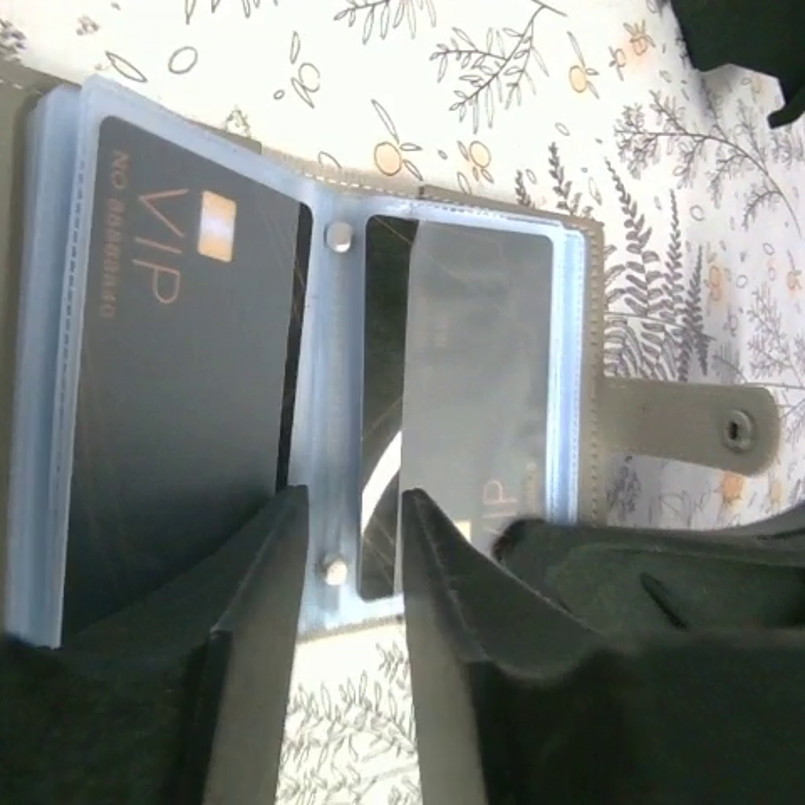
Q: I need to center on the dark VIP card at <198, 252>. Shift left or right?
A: Left, judging by the image.
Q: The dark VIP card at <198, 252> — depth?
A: It's about 12.6 centimeters away.
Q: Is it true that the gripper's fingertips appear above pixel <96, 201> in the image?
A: No.
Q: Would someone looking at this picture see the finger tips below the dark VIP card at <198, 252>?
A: Yes.
